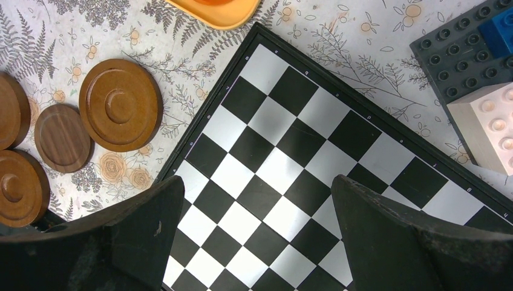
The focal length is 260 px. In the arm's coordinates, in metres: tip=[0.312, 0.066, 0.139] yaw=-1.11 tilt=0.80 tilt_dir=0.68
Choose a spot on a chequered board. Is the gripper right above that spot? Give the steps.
Chequered board: at (290, 151)
Where the gripper would land: (284, 155)
Offset right in the image ~ 0.006 m
Offset up in the image ~ 0.004 m
Image right, in the arm's axes = (cos(yaw), sin(yaw)) = (cos(-1.11), sin(-1.11)) = (0.445, -0.896)
Image up, in the arm's axes = (-sin(yaw), cos(yaw)) = (0.896, 0.445)
Move = offset right * image right + offset up * image up = 0.006 * (0.445, -0.896) + 0.004 * (0.896, 0.445) = (0.006, -0.004) m
New position = tip + move = (0.312, 0.066) + (0.006, -0.004) = (0.318, 0.062) m
Distance to move = sqrt(0.006**2 + (-0.004)**2) = 0.007 m
Lined up (within 0.02 m)? 0.007 < 0.02, so yes
